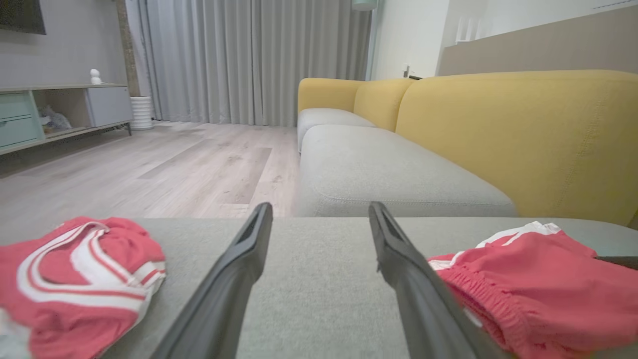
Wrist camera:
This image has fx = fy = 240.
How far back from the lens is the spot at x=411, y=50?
2.05 metres from the camera.
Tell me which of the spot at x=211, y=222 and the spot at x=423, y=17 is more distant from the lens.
My answer is the spot at x=423, y=17.
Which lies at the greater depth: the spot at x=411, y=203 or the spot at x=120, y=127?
I'd go with the spot at x=120, y=127.
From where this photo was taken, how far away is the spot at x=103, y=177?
It's 1.43 metres away.
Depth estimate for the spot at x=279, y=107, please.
The depth is 3.51 metres.
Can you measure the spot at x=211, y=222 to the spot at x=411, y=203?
Somewhere around 0.44 metres.
